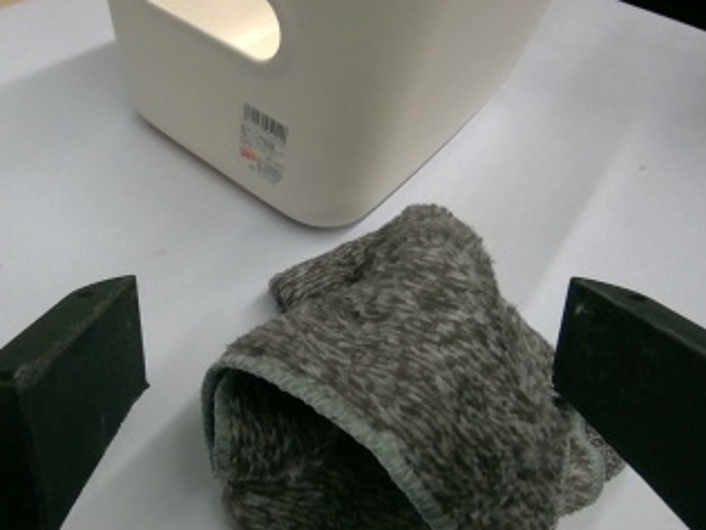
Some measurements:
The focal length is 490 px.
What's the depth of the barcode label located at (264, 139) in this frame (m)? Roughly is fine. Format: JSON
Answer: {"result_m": 0.22}
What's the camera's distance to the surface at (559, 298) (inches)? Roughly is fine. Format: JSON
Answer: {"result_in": 10}
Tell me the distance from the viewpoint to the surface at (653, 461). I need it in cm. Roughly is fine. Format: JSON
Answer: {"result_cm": 8}
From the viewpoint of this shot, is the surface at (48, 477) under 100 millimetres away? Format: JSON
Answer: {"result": true}
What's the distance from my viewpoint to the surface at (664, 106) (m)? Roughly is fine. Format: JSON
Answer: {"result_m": 0.41}
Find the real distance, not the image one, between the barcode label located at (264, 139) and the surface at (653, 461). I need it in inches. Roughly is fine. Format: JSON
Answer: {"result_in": 7}
